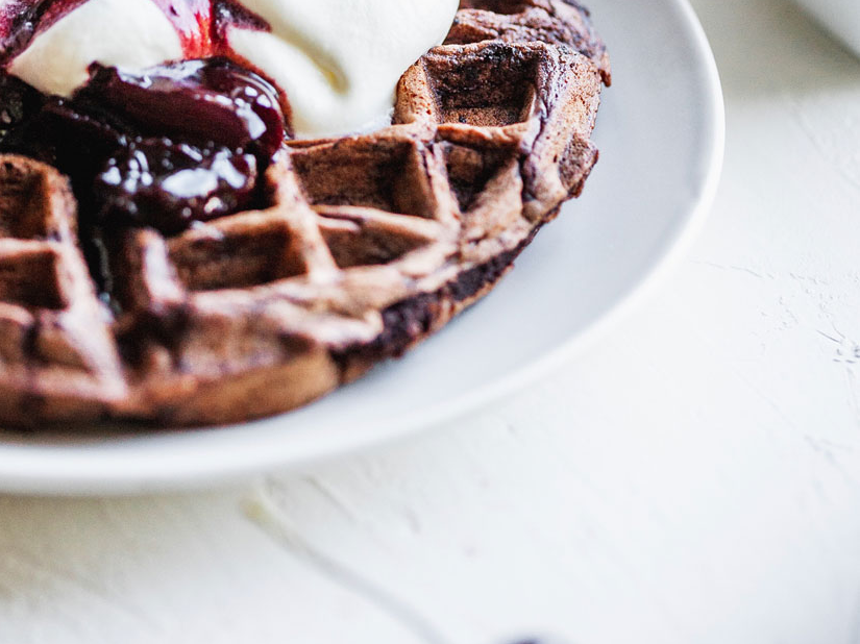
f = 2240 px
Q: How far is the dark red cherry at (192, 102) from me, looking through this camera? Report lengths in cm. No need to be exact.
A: The distance between the lens and the dark red cherry at (192, 102) is 29 centimeters.
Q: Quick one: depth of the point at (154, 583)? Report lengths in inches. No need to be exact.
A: The estimated depth of the point at (154, 583) from the camera is 11 inches.
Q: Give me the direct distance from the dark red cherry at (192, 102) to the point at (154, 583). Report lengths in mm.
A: The direct distance between the dark red cherry at (192, 102) and the point at (154, 583) works out to 61 millimeters.
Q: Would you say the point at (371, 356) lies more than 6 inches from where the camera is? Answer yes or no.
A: yes
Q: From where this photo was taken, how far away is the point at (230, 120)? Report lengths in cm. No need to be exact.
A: Relative to the camera, the point at (230, 120) sits at a depth of 29 centimeters.
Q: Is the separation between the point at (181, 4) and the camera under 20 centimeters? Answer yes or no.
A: no
